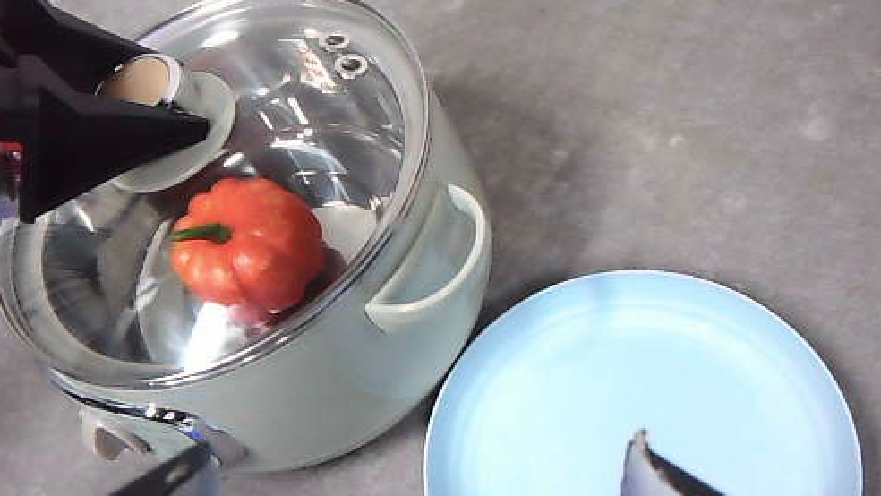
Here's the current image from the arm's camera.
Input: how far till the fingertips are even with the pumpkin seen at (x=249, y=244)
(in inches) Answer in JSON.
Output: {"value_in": 10.9}
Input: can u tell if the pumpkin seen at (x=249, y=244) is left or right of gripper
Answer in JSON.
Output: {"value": "left"}
